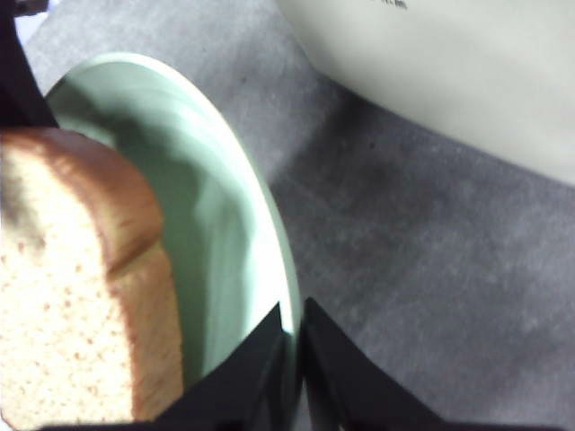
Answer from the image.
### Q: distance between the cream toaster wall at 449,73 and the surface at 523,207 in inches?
3.6 inches

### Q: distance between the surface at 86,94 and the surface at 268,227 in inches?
4.6 inches

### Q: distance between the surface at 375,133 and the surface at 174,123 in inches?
6.3 inches

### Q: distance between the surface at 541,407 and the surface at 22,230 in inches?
9.2 inches

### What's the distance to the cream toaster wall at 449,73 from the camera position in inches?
7.1 inches

